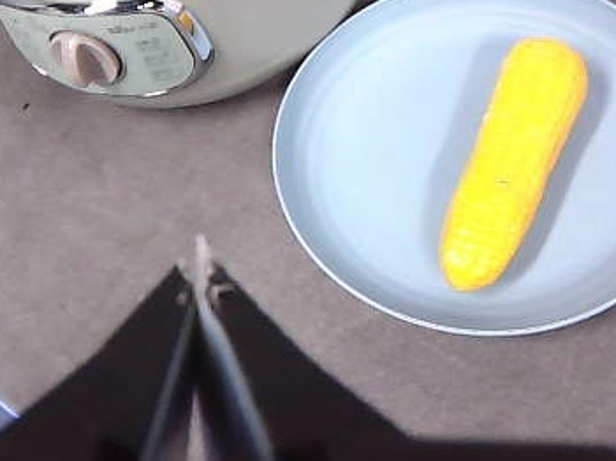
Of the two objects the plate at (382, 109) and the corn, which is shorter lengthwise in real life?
corn

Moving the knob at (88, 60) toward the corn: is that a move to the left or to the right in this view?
right

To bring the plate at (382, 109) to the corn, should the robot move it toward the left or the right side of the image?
right

